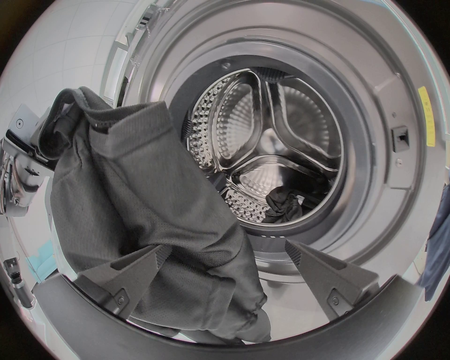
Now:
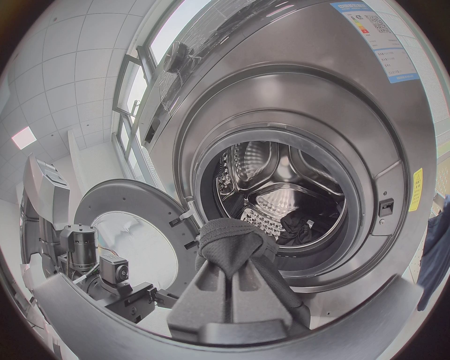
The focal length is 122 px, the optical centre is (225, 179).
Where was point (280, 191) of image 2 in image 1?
[265, 167]
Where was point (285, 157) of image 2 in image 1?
[269, 129]
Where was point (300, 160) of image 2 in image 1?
[286, 130]
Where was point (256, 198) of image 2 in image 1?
[240, 177]
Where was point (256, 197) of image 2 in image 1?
[240, 176]
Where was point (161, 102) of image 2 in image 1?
[130, 59]
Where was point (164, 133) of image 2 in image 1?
[131, 93]
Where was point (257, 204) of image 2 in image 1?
[241, 185]
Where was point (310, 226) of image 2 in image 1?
[300, 201]
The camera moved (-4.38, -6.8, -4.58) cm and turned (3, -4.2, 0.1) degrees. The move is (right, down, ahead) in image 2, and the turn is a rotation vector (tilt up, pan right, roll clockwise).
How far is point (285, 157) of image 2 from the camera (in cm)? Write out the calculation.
Match in image 1: (269, 129)
Lens distortion: too large to triangulate
Depth ≈ 38.7 cm
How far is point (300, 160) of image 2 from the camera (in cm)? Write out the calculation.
Match in image 1: (286, 130)
Lens distortion: too large to triangulate
Depth ≈ 36.4 cm
